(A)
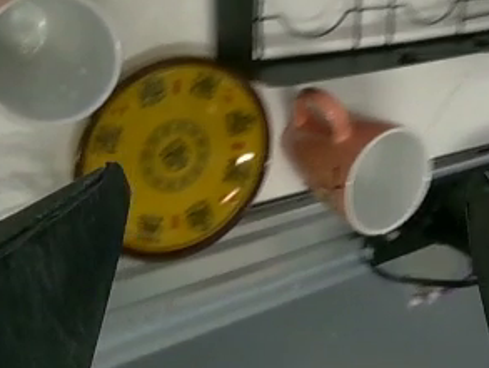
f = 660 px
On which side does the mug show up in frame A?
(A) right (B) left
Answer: (A) right
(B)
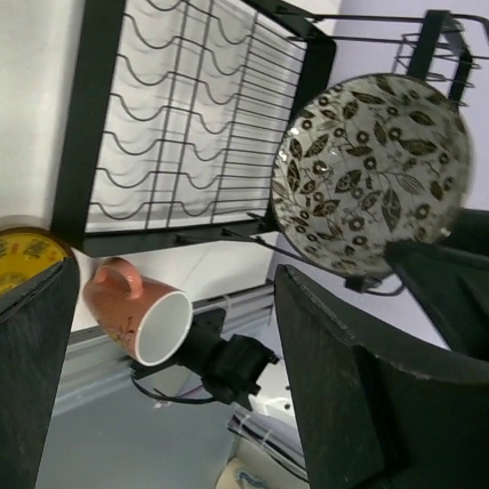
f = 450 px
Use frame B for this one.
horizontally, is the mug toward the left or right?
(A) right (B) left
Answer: (B) left
